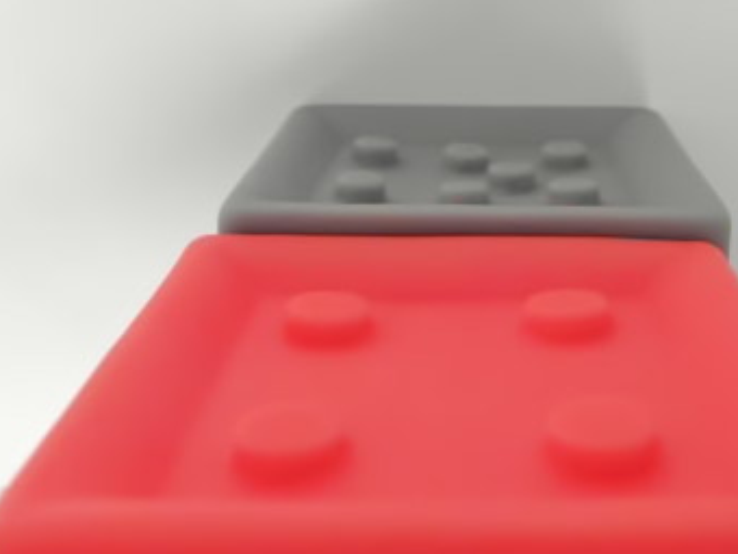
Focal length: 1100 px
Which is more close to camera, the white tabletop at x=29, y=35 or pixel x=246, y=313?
pixel x=246, y=313
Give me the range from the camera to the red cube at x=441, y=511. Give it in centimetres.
6.6 centimetres
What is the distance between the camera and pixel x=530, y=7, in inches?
6.2 inches
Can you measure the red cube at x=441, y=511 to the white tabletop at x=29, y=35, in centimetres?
12.4 centimetres
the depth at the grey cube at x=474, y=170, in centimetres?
13.9 centimetres
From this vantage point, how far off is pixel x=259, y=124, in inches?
6.6 inches
